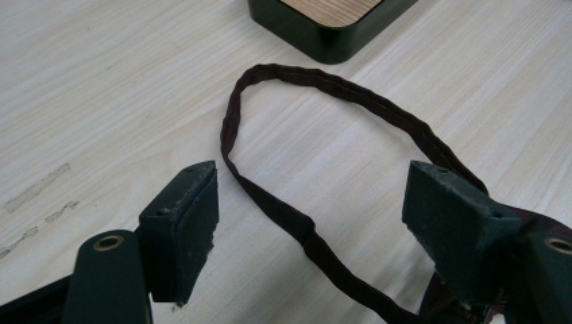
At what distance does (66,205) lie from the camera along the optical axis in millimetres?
164

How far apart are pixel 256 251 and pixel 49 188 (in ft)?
0.423

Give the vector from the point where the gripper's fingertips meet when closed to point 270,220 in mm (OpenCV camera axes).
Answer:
(-18, 24, 42)

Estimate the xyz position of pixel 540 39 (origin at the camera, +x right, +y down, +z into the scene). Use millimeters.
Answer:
(182, -87, 208)

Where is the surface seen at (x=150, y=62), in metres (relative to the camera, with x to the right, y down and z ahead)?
(-0.098, -0.072, 0.211)

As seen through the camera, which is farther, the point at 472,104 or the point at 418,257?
the point at 472,104

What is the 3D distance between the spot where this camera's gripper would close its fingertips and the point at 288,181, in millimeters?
53

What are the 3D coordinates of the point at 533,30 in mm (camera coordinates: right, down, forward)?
(180, -96, 212)

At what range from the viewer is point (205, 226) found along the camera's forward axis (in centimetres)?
8.5

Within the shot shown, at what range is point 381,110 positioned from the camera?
18.2 cm

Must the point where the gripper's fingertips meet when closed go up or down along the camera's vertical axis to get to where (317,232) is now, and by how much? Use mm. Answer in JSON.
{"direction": "down", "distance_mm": 29}

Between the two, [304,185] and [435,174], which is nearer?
[435,174]

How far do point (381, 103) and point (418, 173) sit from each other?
0.101 meters

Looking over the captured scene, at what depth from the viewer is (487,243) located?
67mm

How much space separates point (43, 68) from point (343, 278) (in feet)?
0.823

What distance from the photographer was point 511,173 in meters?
0.163

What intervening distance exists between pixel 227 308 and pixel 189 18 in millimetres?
212

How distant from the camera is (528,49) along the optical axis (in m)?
0.204

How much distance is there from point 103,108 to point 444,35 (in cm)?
24.5

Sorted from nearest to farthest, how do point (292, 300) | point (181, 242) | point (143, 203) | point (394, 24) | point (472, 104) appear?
point (181, 242), point (292, 300), point (143, 203), point (472, 104), point (394, 24)

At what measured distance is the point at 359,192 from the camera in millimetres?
161

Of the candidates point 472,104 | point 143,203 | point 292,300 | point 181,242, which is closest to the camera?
point 181,242

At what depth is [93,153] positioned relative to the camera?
179 mm

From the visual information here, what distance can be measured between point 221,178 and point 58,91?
0.459 feet

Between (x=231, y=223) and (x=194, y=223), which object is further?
(x=231, y=223)

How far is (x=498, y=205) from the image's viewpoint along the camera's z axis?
0.232 ft

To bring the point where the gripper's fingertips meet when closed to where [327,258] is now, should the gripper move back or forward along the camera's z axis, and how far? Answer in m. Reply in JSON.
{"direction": "forward", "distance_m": 0.031}
